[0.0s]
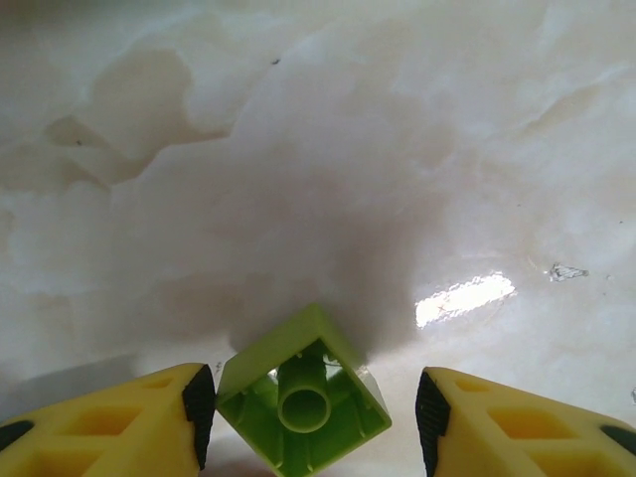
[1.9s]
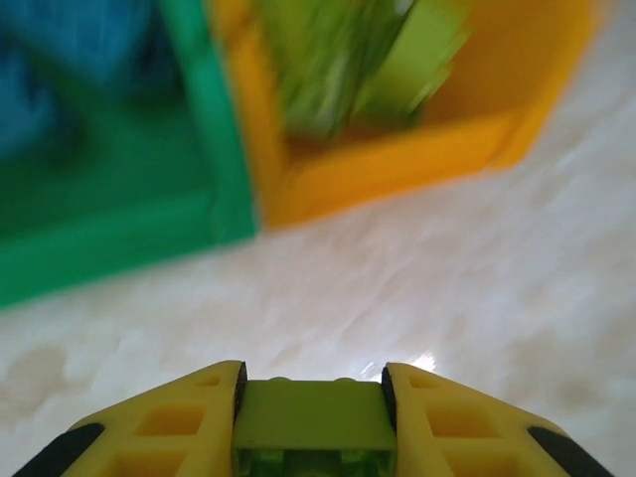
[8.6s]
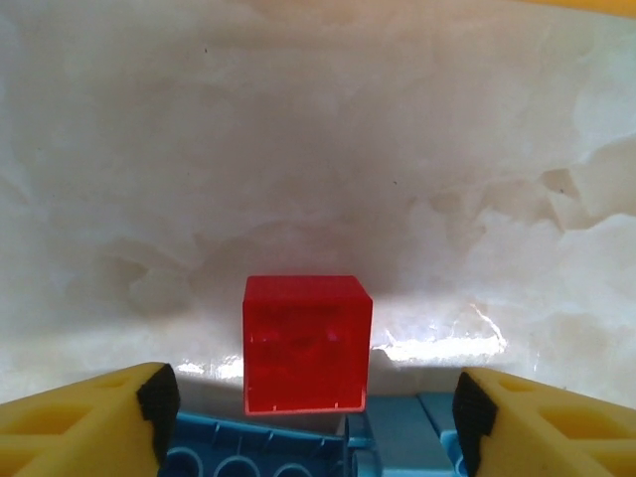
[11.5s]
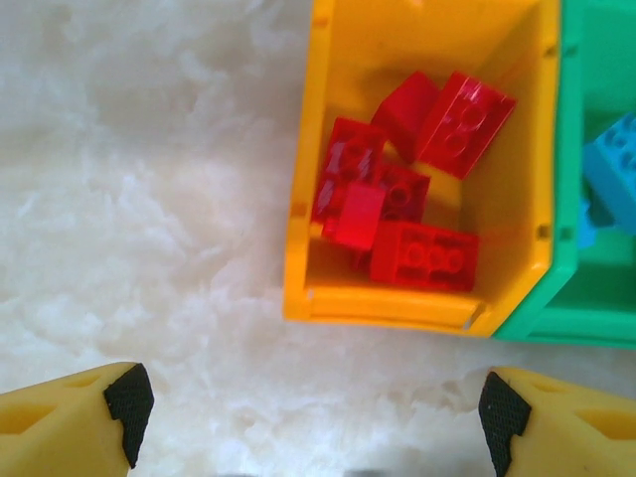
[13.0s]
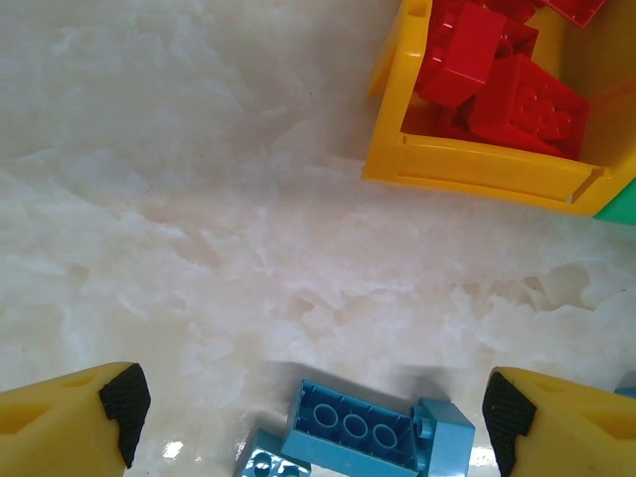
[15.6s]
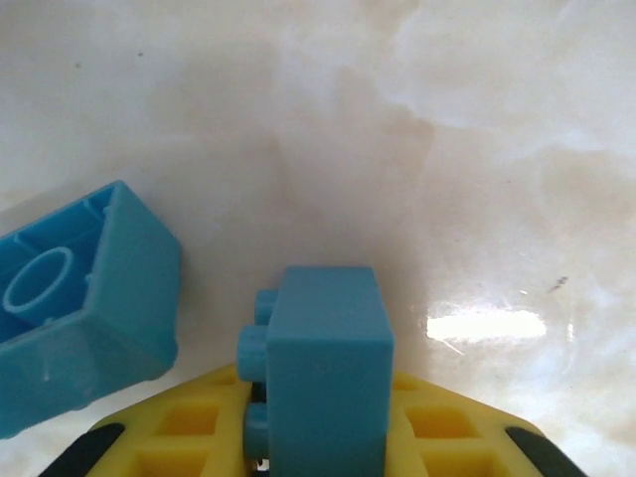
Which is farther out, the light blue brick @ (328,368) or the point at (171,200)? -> the point at (171,200)
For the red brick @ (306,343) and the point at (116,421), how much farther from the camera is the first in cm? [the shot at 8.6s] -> 3.1 centimetres
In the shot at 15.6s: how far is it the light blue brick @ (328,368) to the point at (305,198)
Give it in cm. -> 3.8 centimetres
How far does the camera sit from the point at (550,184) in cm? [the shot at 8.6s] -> 12.0 centimetres
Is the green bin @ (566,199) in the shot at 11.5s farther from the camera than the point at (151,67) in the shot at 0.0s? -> yes
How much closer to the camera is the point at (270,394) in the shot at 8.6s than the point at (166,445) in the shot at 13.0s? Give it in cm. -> 11.0 centimetres
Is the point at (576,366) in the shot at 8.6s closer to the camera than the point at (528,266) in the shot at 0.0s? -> no
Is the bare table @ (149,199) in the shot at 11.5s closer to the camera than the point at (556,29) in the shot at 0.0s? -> no
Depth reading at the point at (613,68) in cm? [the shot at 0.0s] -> 10.4 centimetres
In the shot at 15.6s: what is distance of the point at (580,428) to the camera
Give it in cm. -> 9.9 centimetres
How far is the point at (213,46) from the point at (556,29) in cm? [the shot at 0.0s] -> 8.8 centimetres
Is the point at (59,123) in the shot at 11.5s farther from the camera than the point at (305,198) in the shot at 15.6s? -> yes
